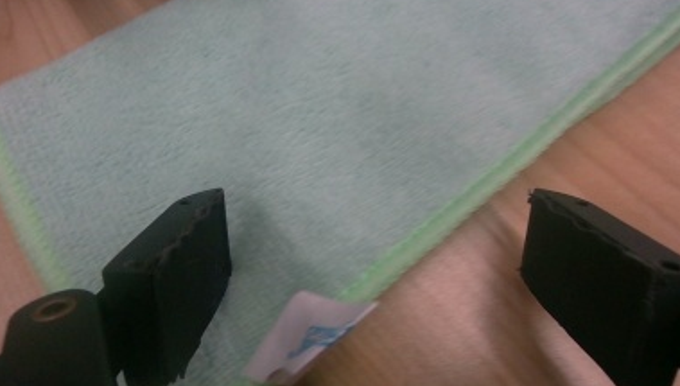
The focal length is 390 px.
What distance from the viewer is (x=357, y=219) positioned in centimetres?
11.0

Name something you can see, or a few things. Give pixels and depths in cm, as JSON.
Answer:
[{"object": "small white care tag", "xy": [309, 340], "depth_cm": 9.8}]

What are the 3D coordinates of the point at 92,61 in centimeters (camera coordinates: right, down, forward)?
(-8.9, -4.7, 13.9)

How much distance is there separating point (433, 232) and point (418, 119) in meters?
0.04

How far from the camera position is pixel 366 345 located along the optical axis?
0.10m

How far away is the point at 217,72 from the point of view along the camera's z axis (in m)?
0.13

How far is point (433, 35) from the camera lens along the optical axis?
0.439ft

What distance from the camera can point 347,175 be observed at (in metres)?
0.12

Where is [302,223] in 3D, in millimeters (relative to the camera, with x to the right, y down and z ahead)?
(-11, 9, 110)

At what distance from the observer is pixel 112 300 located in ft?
0.20

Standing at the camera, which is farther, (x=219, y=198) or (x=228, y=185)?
(x=228, y=185)

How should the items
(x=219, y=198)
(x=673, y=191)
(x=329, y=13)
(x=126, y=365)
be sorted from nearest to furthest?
(x=126, y=365) → (x=219, y=198) → (x=673, y=191) → (x=329, y=13)

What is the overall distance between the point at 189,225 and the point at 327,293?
43mm

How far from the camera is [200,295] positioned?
0.07 m

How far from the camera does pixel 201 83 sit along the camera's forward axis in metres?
0.13

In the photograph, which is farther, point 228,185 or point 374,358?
point 228,185

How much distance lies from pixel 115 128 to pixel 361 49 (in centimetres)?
8.6

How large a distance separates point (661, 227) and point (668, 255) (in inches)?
2.17
